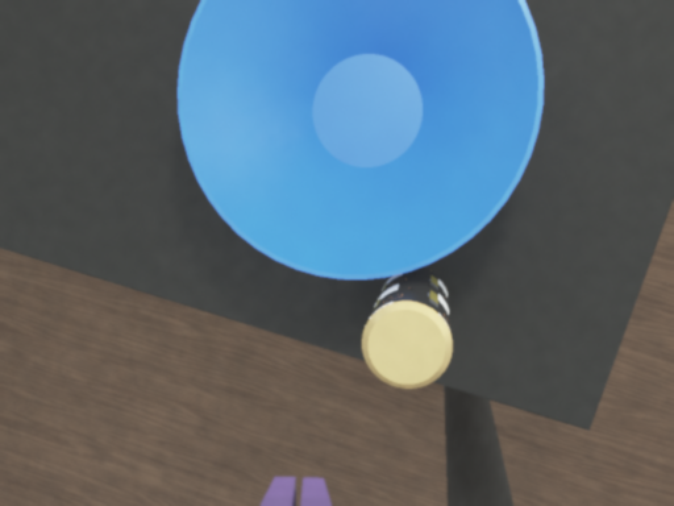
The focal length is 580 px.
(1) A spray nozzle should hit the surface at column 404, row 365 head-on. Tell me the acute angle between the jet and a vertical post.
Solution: 0 degrees.
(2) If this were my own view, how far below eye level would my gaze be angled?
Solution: 78 degrees.
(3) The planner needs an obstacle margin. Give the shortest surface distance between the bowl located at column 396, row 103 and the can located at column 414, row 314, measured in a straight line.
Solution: 0.4 in.
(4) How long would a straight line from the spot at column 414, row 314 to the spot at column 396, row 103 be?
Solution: 7.4 in.
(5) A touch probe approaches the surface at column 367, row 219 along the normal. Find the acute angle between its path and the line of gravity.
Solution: 49 degrees.
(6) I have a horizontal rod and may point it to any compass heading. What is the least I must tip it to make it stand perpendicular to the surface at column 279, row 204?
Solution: 40 degrees.
